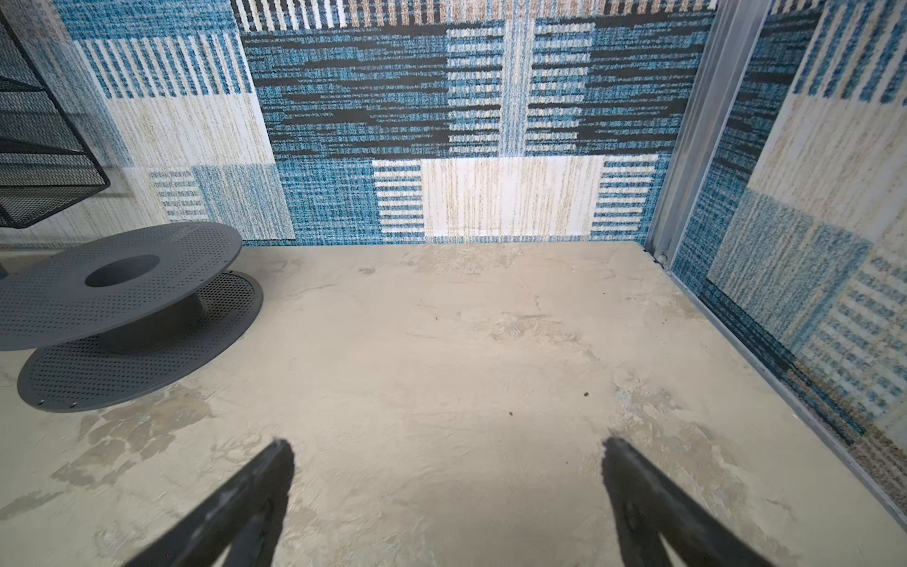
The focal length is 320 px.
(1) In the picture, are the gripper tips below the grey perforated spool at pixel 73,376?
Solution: yes
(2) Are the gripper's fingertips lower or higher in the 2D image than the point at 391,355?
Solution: lower
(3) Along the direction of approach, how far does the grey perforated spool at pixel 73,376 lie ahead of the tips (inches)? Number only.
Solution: 6.2
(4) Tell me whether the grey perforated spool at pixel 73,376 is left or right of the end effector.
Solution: left
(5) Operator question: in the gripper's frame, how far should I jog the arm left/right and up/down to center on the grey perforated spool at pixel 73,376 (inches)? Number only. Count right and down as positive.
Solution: -12.9, 4.4
